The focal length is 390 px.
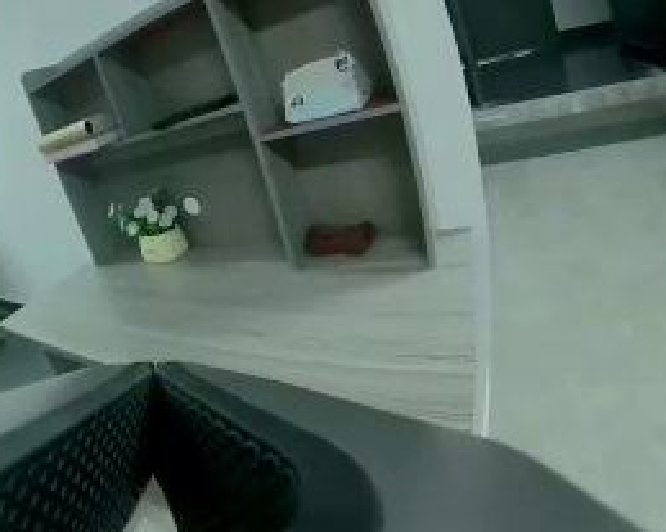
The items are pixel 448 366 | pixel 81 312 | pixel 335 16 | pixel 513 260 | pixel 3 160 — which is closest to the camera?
pixel 448 366

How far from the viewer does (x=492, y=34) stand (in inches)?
138.88

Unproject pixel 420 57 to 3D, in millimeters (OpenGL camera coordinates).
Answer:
(165, 329, -620)

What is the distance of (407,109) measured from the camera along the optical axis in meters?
0.562

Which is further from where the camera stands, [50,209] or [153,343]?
[50,209]

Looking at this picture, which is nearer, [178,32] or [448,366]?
[448,366]

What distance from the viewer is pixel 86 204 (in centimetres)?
88.9

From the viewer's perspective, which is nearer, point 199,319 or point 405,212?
point 199,319

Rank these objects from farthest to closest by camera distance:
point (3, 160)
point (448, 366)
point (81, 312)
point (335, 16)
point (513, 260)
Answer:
1. point (513, 260)
2. point (3, 160)
3. point (81, 312)
4. point (335, 16)
5. point (448, 366)

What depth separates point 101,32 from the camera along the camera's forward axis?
684 mm

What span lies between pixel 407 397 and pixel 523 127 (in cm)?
297.3

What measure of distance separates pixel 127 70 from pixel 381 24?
21.70 inches

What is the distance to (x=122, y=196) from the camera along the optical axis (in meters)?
0.942

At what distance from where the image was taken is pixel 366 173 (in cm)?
74.7

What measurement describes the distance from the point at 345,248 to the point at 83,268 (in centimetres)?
74.1

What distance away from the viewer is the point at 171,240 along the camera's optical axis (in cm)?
88.9

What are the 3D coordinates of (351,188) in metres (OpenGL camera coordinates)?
(0.038, 0.145, -0.771)

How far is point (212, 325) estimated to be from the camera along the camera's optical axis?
654mm

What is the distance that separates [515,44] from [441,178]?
3727mm

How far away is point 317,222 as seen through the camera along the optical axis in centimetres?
82.7

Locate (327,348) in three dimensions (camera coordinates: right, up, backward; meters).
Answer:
(-0.005, -0.112, -0.563)

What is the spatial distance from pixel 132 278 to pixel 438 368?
2.281ft

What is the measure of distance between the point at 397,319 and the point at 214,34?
604 millimetres
